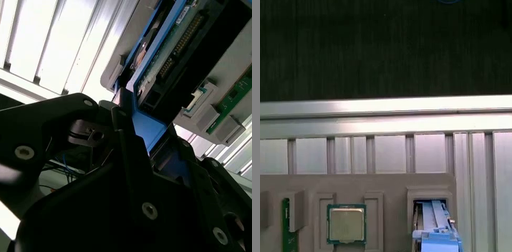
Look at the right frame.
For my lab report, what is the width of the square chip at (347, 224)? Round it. 4 cm.
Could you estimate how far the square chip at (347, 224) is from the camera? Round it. 26 cm.
